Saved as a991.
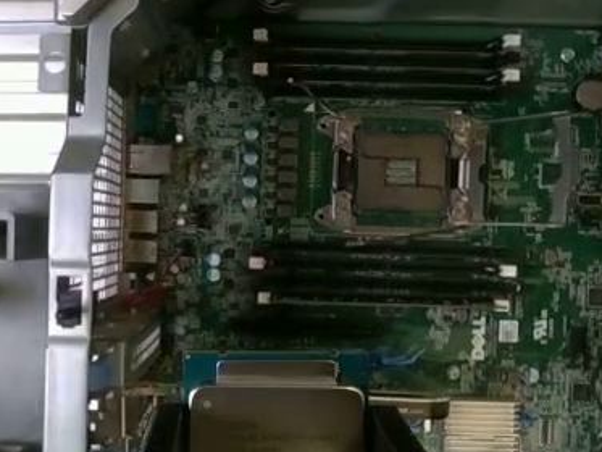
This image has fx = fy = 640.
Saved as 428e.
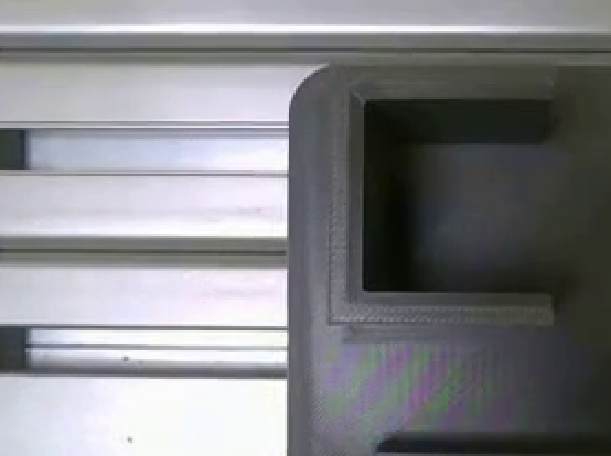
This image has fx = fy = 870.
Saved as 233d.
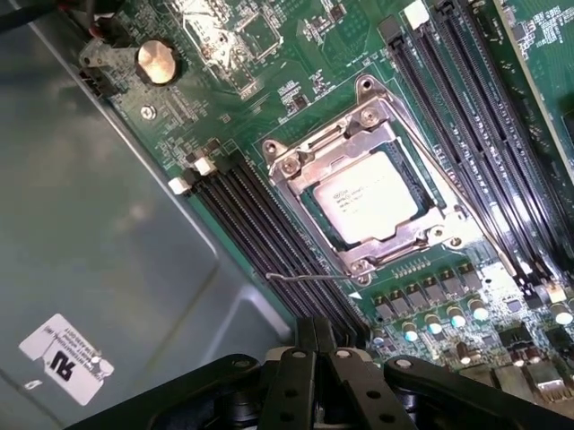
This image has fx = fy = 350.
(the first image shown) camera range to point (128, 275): 36 centimeters
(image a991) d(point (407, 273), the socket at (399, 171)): 6 centimeters
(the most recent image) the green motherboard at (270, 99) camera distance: 18 centimeters
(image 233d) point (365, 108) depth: 16 centimeters
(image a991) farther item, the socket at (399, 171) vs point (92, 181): The socket at (399, 171)
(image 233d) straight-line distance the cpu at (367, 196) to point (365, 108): 4 centimeters
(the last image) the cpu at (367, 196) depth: 18 centimeters
